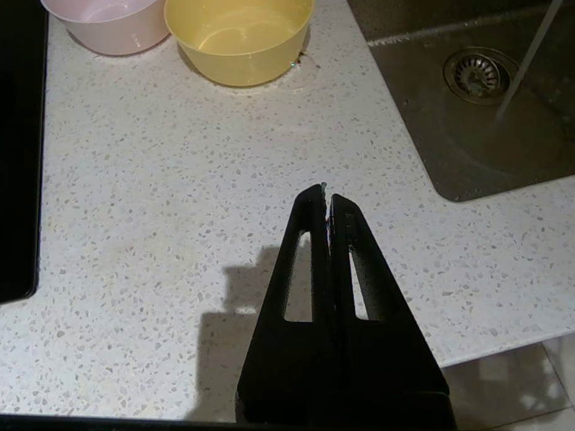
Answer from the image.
pixel (34,141) depth value (centimeters) = 33
est. distance pixel (0,274) to pixel (424,303) (centimeters) = 29
pixel (179,80) observed depth (centimeters) = 36
line length pixel (543,83) to pixel (179,80) (centimeters) = 54
